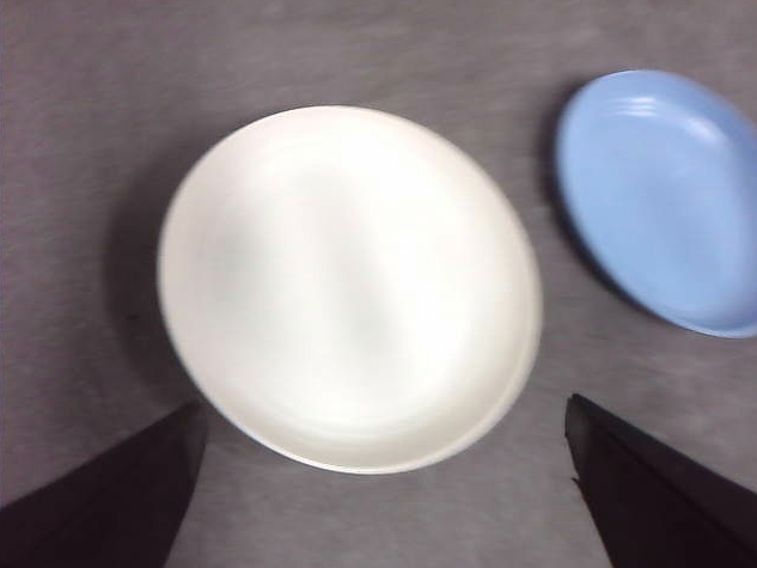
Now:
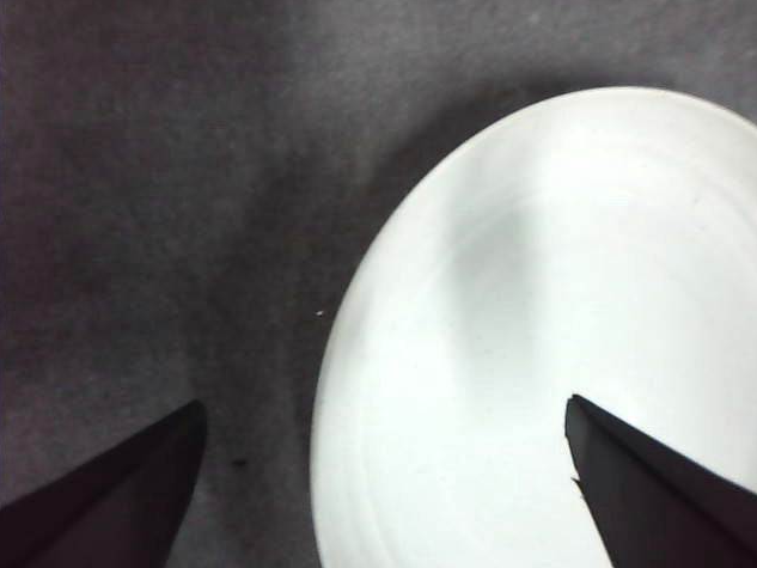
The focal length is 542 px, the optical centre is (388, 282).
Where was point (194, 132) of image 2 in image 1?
[97, 155]
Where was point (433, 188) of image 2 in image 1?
[220, 159]
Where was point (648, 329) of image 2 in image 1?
[380, 238]
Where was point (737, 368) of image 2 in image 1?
[443, 257]
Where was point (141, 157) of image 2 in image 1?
[69, 169]
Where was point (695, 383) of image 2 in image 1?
[416, 266]
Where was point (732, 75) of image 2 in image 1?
[414, 107]
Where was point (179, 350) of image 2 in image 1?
[93, 261]
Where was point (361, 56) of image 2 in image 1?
[189, 115]
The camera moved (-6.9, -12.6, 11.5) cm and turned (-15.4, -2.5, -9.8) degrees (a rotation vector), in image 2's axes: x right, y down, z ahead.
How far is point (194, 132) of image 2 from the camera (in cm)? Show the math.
Same point in image 1: (97, 155)
Lens distortion: small
Without the rotation = (97, 155) rotated by (15.4, 2.5, 9.8) degrees = (135, -61)
Shift in y = -61 − 132 = -193 px
Pixels from centre = -61 − 282 = -343 px
Depth = (focal length × move down − pixels from centre × move ahead) ÷ shift = (542 × (-12.6) − (-343) × 11.5) ÷ (-193) = (-6829.2 − (-3944.5)) ÷ (-193) = -2884.7 ÷ (-193) = 14.9 cm
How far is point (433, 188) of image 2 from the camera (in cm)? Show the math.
Same point in image 1: (220, 159)
Lens distortion: small
Without the rotation = (220, 159) rotated by (15.4, 2.5, 9.8) degrees = (267, -34)
Shift in y = -34 − 188 = -222 px
Pixels from centre = -34 − 282 = -316 px
Depth = (focal length × move down − pixels from centre × move ahead) ÷ shift = (542 × (-12.6) − (-316) × 11.5) ÷ (-222) = (-6829.2 − (-3634)) ÷ (-222) = -3195.2 ÷ (-222) = 14.4 cm
